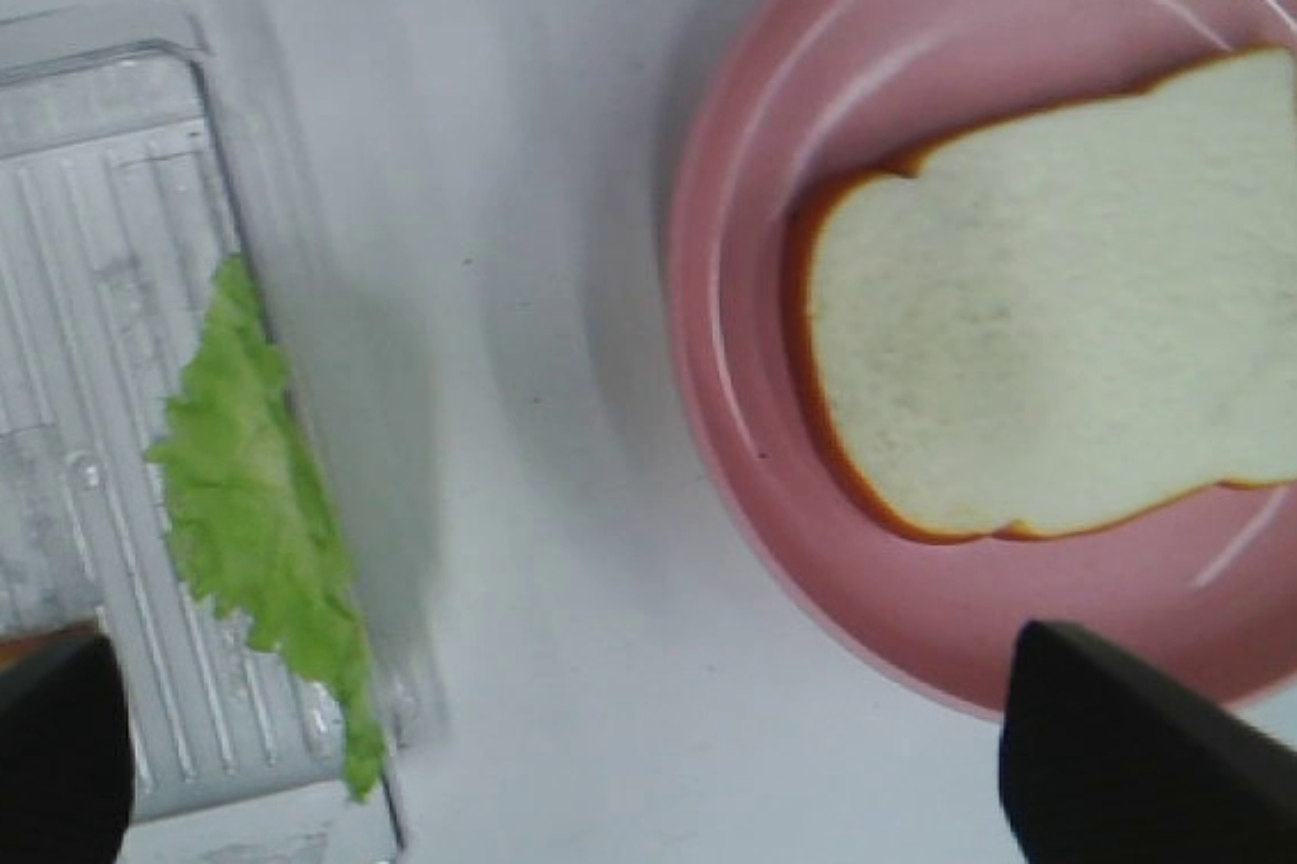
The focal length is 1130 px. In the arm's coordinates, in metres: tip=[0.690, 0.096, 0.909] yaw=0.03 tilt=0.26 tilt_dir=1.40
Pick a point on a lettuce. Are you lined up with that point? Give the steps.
Lettuce: pixel (257, 544)
Spot straight below the gripper: (517, 458)
Gap right in the picture ≈ -0.064 m
Gap up in the picture ≈ -0.019 m
Picture right, in the arm's axes = (cos(yaw), sin(yaw)) = (cos(0.03), sin(0.03)) = (1.000, 0.030)
Picture up, in the arm's axes = (-sin(yaw), cos(yaw)) = (-0.030, 1.000)
Move = gap right × picture right + gap up × picture up = -0.064 × (1.000, 0.030) + (-0.019) × (-0.030, 1.000) = (-0.063, -0.021) m
Target = tip + move = (0.690, 0.096) + (-0.063, -0.021) = (0.627, 0.075) m
Distance to move = √((-0.063)² + (-0.021)²) = 0.066 m
Lined up (within 0.02 m)? 0.066 ≥ 0.02, so no
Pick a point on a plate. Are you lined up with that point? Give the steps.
Plate: pixel (924, 26)
Spot straight below the gripper: (517, 458)
Gap right in the picture ≈ 0.100 m
Gap up in the picture ≈ 0.112 m
Picture right, in the arm's axes = (cos(yaw), sin(yaw)) = (cos(0.03), sin(0.03)) = (1.000, 0.030)
Picture up, in the arm's axes = (-sin(yaw), cos(yaw)) = (-0.030, 1.000)
Move = gap right × picture right + gap up × picture up = 0.100 × (1.000, 0.030) + 0.112 × (-0.030, 1.000) = (0.097, 0.115) m
Target = tip + move = (0.690, 0.096) + (0.097, 0.115) = (0.787, 0.211) m
Distance to move = √(0.097² + 0.115²) = 0.150 m
Lined up (within 0.02 m)? 0.150 ≥ 0.02, so no
